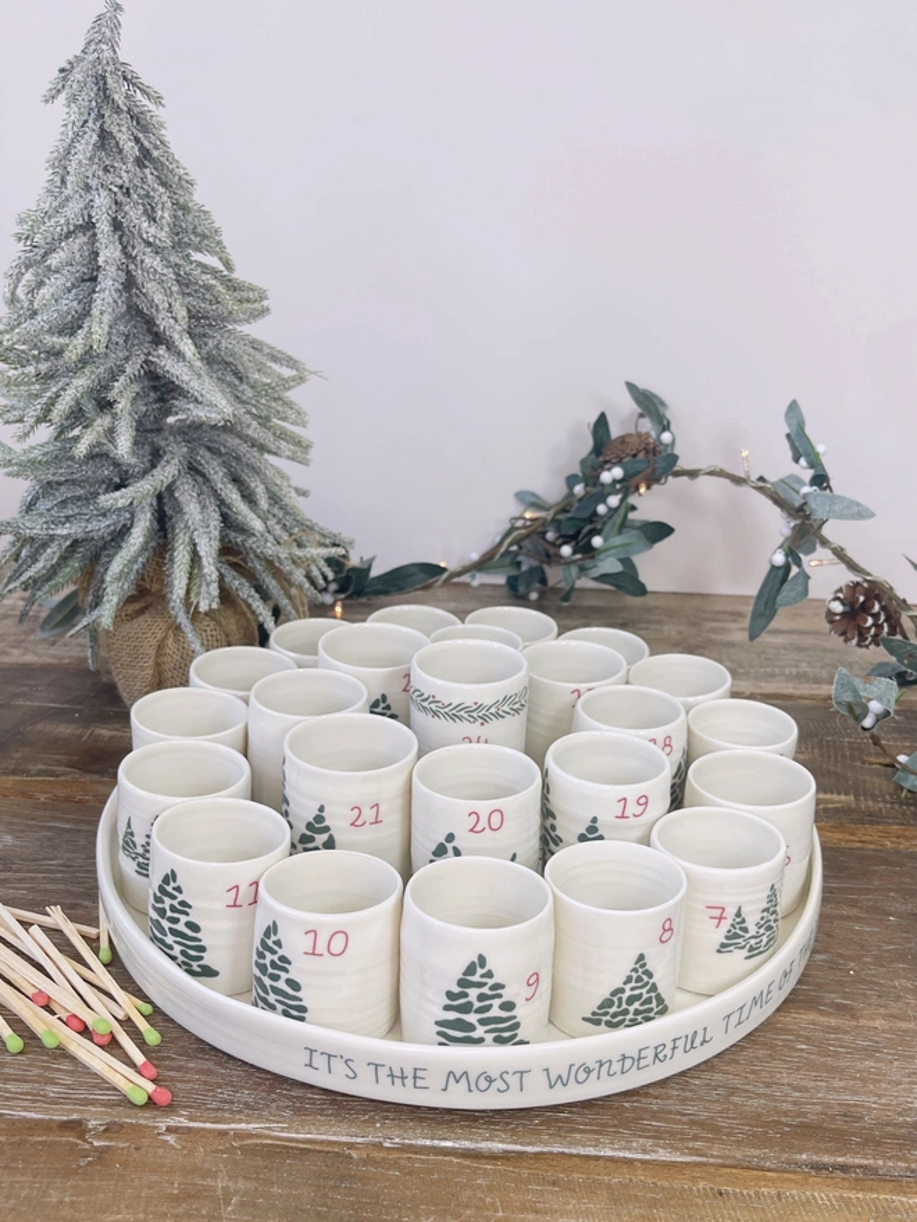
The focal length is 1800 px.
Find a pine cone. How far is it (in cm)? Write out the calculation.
Position in the image: (862, 614)
Edges: (827, 603), (903, 633)
Size in the image = sqrt((903 - 827)^2 + (633 - 603)^2) = 82 px
True size ≈ 4.5 cm
Depth = focal length * true size / size in the image = 1800 * 4.5 / 82 = 98.8 cm
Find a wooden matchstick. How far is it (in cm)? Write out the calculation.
Position in the image: (107, 978)
Edges: (52, 907), (157, 1044)
Size in the image = sqrt((157 - 52)^2 + (1044 - 907)^2) = 173 px
True size ≈ 6.9 cm
Depth = focal length * true size / size in the image = 1800 * 6.9 / 173 = 71.8 cm
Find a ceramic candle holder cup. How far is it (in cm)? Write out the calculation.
Position in the image: (211, 885)
Edges: (200, 982), (224, 799)
Size in the image = sqrt((224 - 200)^2 + (982 - 799)^2) = 185 px
True size ≈ 7.2 cm
Depth = focal length * true size / size in the image = 1800 * 7.2 / 185 = 70.1 cm
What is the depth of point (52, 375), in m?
0.866
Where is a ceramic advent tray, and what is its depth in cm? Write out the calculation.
Position in the image: (457, 1065)
Edges: (141, 988), (785, 999)
Size in the image = sqrt((785 - 141)^2 + (999 - 988)^2) = 644 px
True size ≈ 24.0 cm
Depth = focal length * true size / size in the image = 1800 * 24.0 / 644 = 67.1 cm
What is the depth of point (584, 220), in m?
1.079
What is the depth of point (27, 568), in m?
0.904
